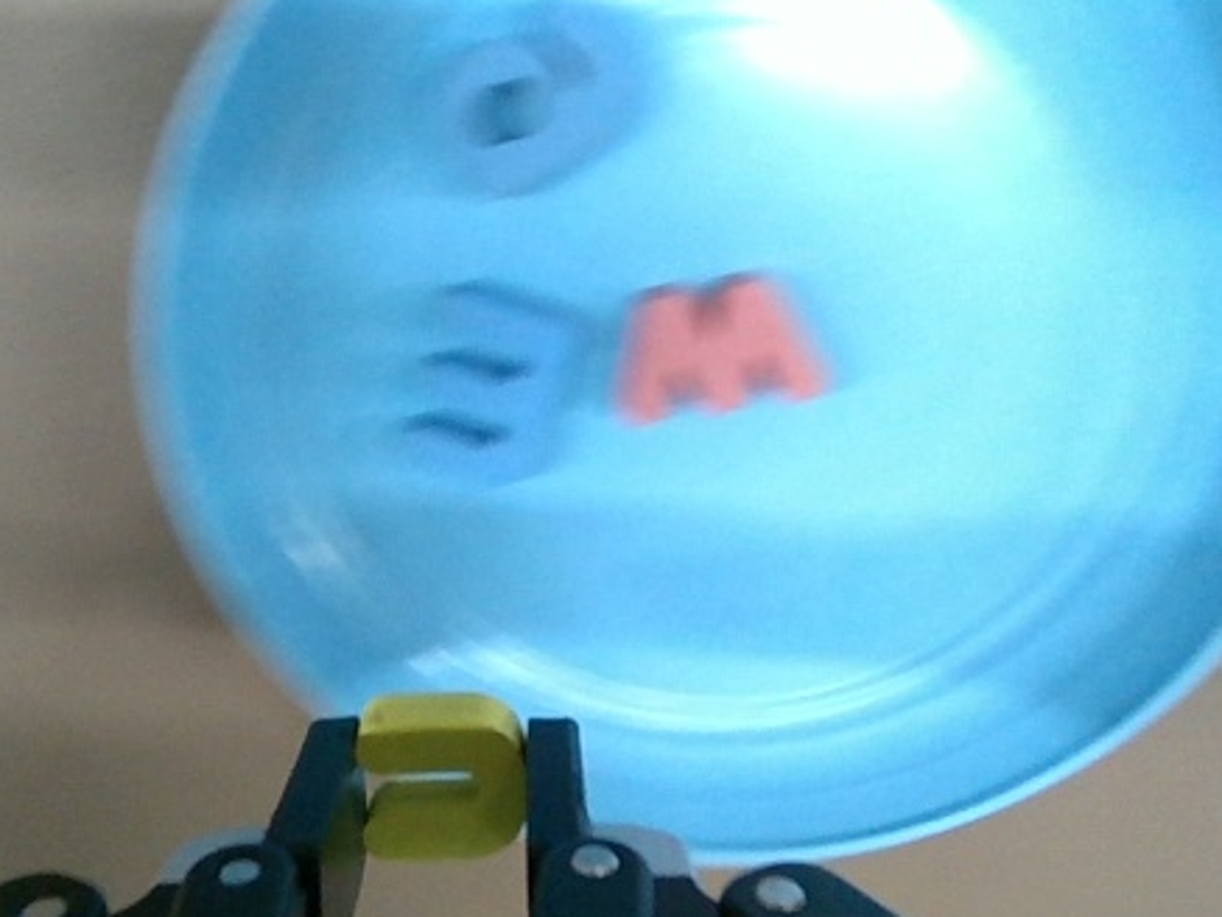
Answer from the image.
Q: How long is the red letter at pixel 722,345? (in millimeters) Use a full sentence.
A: The maximum extent of the red letter at pixel 722,345 is roughly 31 millimeters.
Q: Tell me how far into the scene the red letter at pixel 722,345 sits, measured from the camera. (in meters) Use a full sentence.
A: The distance from the camera to the red letter at pixel 722,345 is 0.189 meters.
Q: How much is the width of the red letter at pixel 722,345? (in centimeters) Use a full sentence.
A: A grasp on the red letter at pixel 722,345 requires a jaw opening of about 2.2 centimeters.
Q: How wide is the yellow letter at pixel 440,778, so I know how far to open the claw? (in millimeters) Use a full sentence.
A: A grasp on the yellow letter at pixel 440,778 requires a jaw opening of about 22 millimeters.
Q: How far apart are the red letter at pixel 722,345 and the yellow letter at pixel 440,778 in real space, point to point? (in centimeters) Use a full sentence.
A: The straight-line distance between the red letter at pixel 722,345 and the yellow letter at pixel 440,778 is 8.7 centimeters.
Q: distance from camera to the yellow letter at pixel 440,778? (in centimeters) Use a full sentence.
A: The yellow letter at pixel 440,778 sits 14.7 centimeters from the camera.
